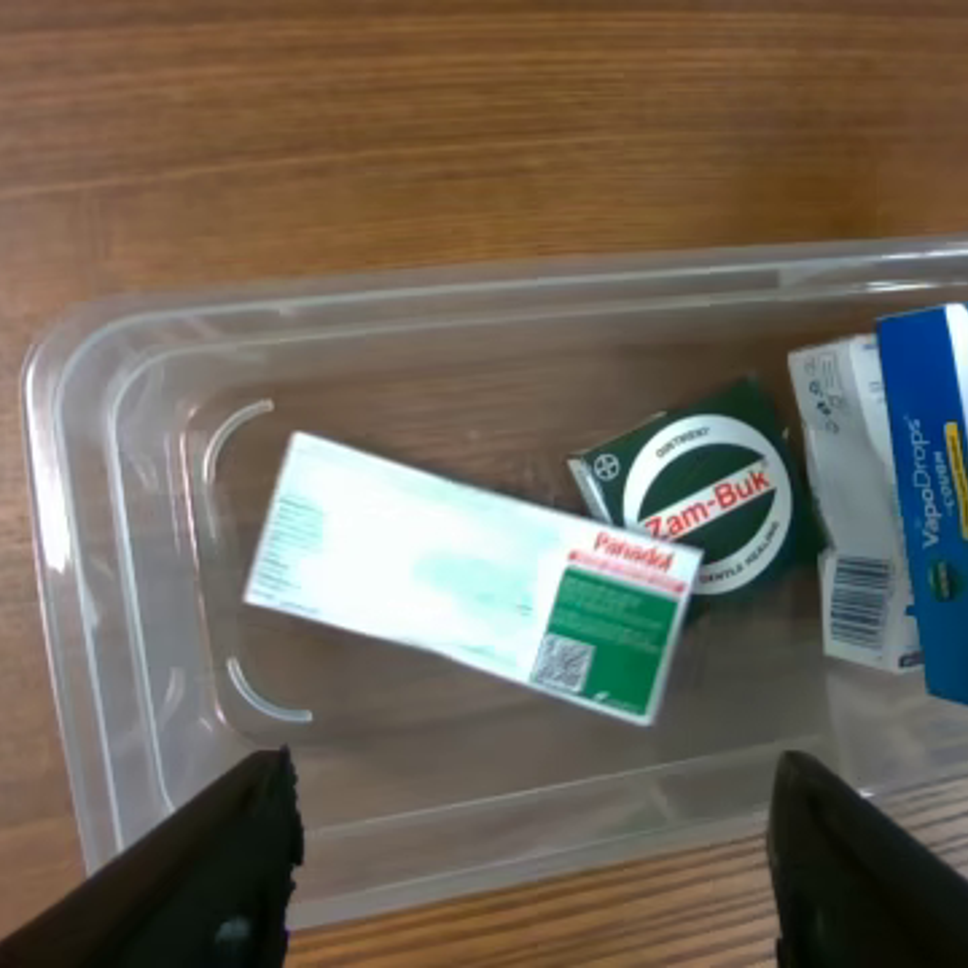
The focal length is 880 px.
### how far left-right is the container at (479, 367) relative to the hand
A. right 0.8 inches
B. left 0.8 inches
B

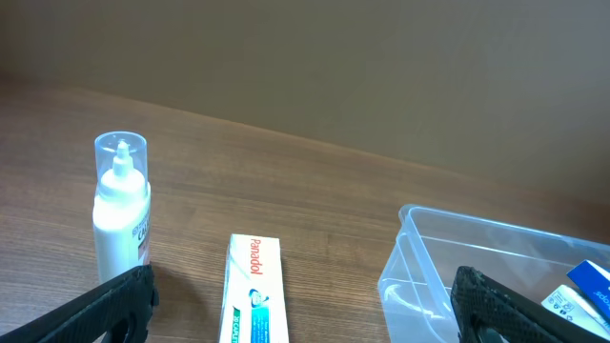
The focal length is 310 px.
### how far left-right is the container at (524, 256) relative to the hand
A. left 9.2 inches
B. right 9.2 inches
B

